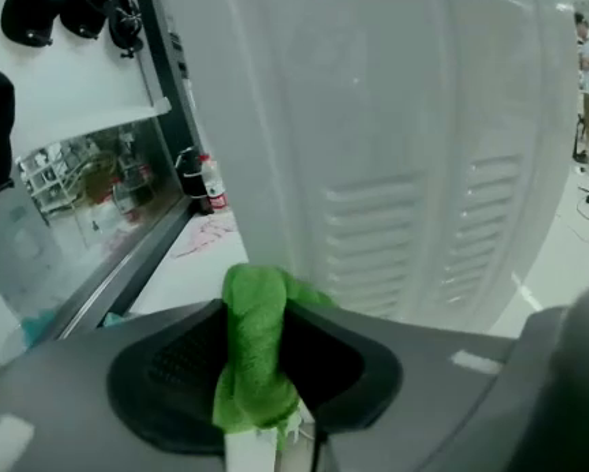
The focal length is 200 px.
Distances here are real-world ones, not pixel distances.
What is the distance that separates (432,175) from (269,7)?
9.7cm

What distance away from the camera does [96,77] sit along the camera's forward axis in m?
0.270

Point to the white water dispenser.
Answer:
(386,97)

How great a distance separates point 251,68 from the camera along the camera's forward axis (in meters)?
0.056

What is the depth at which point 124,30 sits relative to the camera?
0.284 m

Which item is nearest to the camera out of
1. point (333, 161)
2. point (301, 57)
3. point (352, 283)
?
point (301, 57)

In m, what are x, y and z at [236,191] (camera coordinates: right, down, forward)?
(-0.026, -0.020, 0.087)

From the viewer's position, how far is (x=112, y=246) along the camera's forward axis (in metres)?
0.463

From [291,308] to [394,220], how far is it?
0.215ft

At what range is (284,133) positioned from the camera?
7.1 cm

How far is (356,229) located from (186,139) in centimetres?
73.4

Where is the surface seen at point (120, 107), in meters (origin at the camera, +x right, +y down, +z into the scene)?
(-0.495, -0.364, 0.383)

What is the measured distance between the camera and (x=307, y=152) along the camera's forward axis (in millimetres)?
77

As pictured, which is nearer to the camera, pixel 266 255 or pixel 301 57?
pixel 301 57

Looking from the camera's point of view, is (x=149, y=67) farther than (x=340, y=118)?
Yes

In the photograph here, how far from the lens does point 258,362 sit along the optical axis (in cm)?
9.1

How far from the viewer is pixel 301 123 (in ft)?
0.229

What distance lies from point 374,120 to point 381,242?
62 millimetres
